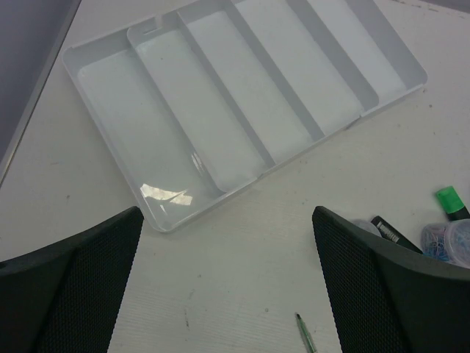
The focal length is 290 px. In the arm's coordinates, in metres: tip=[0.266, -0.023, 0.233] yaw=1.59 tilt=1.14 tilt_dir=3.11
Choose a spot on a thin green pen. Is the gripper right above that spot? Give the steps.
Thin green pen: at (307, 340)
Spot straight below the gripper: (213, 249)
Offset right in the picture ≈ 0.117 m
Offset up in the picture ≈ -0.107 m
Picture right, in the arm's axes = (cos(yaw), sin(yaw)) = (cos(1.59), sin(1.59)) = (-0.019, 1.000)
Picture up, in the arm's axes = (-sin(yaw), cos(yaw)) = (-1.000, -0.019)
Move = offset right × picture right + offset up × picture up = 0.117 × (-0.019, 1.000) + (-0.107) × (-1.000, -0.019) = (0.105, 0.119) m
New position = tip + move = (0.266, -0.023) + (0.105, 0.119) = (0.371, 0.096) m
Distance to move = √(0.105² + 0.119²) = 0.159 m
Lined up (within 0.02 m)? 0.159 ≥ 0.02, so no
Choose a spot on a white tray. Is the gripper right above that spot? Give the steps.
White tray: at (208, 93)
Spot straight below the gripper: (213, 249)
Offset right in the picture ≈ -0.013 m
Offset up in the picture ≈ 0.216 m
Picture right, in the arm's axes = (cos(yaw), sin(yaw)) = (cos(1.59), sin(1.59)) = (-0.019, 1.000)
Picture up, in the arm's axes = (-sin(yaw), cos(yaw)) = (-1.000, -0.019)
Move = offset right × picture right + offset up × picture up = -0.013 × (-0.019, 1.000) + 0.216 × (-1.000, -0.019) = (-0.216, -0.017) m
New position = tip + move = (0.266, -0.023) + (-0.216, -0.017) = (0.050, -0.040) m
Distance to move = √((-0.216)² + (-0.017)²) = 0.217 m
Lined up (within 0.02 m)? 0.217 ≥ 0.02, so no
